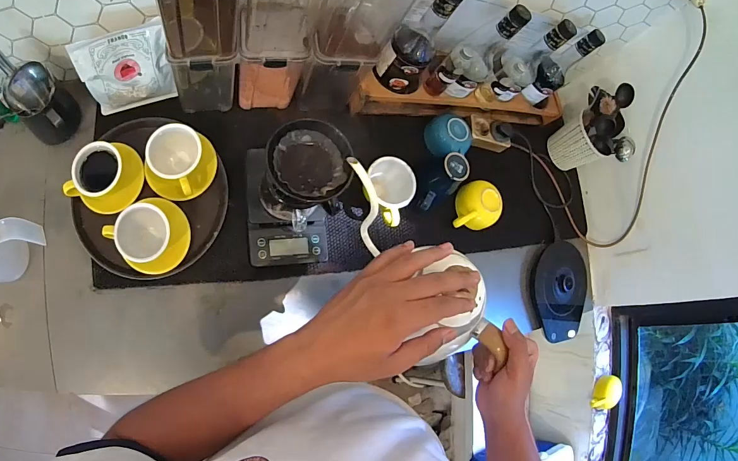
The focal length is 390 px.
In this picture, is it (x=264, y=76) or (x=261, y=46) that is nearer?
(x=261, y=46)

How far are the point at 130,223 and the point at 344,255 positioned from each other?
0.36 m

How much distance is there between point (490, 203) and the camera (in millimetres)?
722

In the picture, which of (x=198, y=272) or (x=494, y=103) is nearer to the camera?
(x=198, y=272)

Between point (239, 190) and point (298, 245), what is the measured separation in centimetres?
16.4

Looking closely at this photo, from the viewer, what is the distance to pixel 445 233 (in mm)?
737

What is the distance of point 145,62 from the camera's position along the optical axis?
481 mm

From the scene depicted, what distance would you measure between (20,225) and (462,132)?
79.7 centimetres

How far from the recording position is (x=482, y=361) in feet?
1.32

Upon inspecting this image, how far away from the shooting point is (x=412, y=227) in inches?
28.03

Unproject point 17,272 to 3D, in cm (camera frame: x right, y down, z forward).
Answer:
(-58.0, 7.7, 44.6)

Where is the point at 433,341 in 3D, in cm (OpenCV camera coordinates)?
(5.7, 9.4, 32.3)

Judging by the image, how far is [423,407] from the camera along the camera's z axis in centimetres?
155.1

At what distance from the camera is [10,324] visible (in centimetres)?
43.0

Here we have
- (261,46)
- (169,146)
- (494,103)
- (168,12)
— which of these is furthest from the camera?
(494,103)

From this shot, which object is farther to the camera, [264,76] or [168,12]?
[264,76]

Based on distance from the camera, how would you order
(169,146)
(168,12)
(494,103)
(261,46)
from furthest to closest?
(494,103) → (169,146) → (261,46) → (168,12)

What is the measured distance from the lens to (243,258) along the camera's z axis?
0.60 m

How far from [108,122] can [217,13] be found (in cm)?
35.2

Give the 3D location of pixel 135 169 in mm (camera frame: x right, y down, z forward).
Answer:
(-376, -101, 544)

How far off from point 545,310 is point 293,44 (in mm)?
725

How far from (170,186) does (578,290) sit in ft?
2.96

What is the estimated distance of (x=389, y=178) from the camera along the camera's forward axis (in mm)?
687
